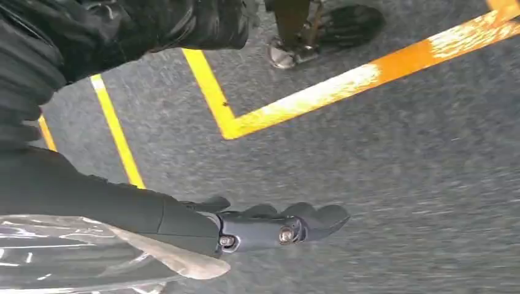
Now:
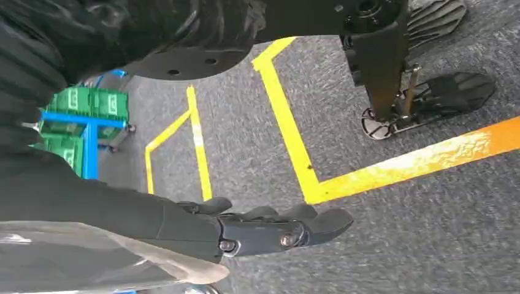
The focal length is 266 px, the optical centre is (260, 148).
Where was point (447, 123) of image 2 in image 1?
[345, 55]
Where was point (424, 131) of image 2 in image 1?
[325, 63]
